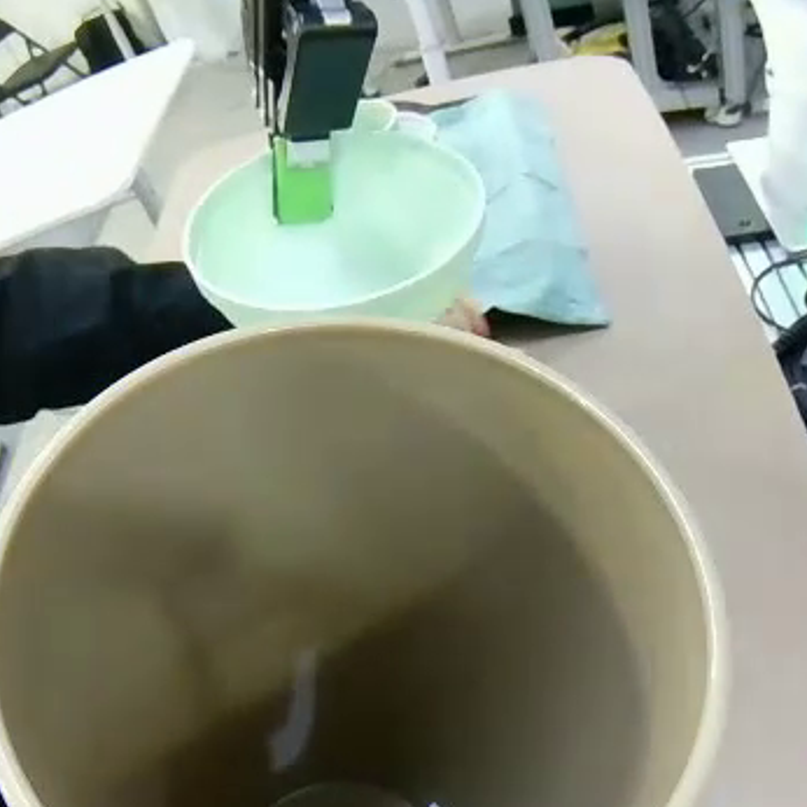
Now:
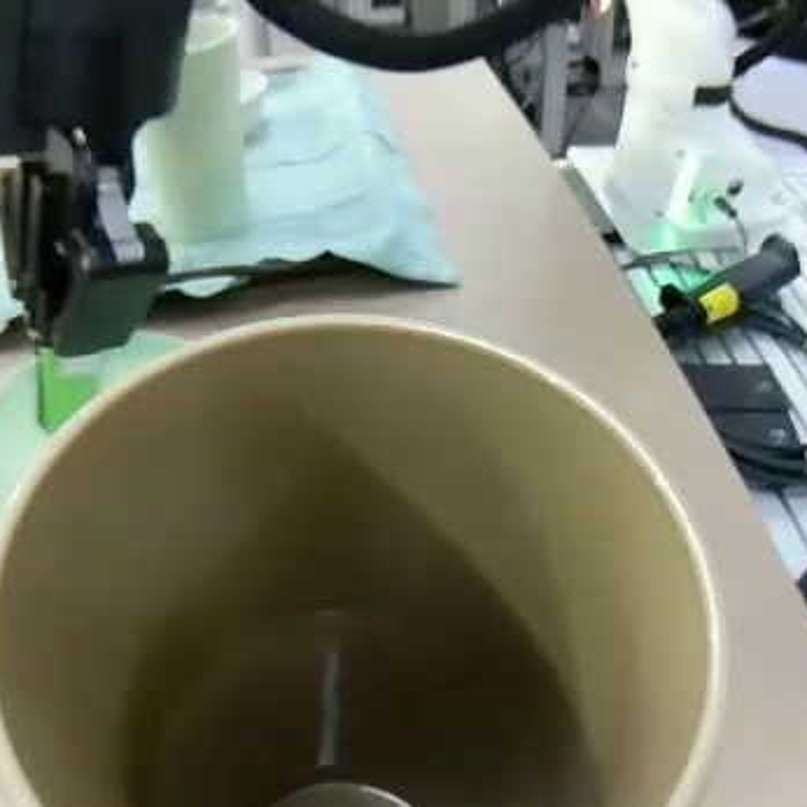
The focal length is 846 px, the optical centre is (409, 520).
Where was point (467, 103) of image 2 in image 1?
[620, 125]
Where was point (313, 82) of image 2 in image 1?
[481, 114]
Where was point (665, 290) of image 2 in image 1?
out of view
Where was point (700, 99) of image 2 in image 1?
out of view
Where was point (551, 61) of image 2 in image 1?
[725, 13]
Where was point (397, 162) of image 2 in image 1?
[556, 200]
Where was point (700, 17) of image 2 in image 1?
out of view
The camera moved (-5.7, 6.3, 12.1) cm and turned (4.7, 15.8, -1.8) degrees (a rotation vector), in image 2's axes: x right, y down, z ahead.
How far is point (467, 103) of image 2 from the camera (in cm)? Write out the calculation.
Same point in image 1: (620, 125)
Lens distortion: too large to triangulate
Depth: about 77.9 cm
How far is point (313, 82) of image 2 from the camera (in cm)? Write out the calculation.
Same point in image 1: (481, 114)
Lens distortion: too large to triangulate
Depth: about 77.7 cm
